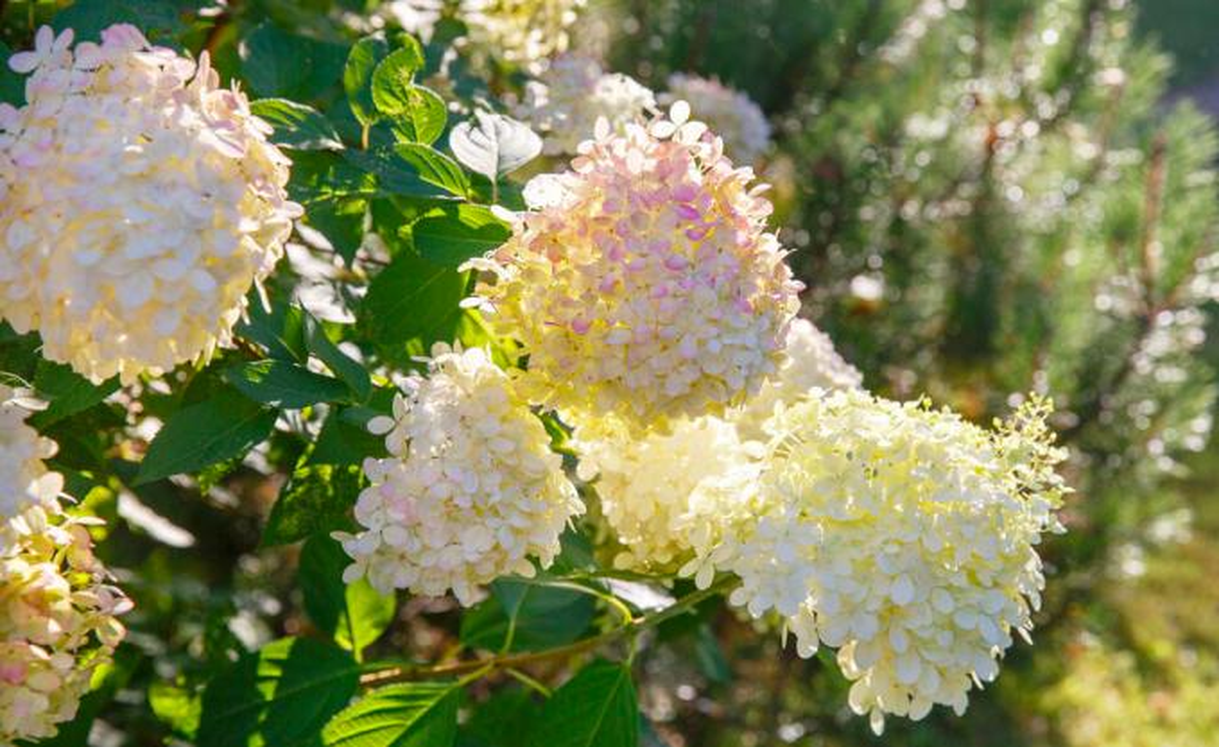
How far away from the viewer does the green leaf at (x=207, y=436) sit? around 83.9 centimeters
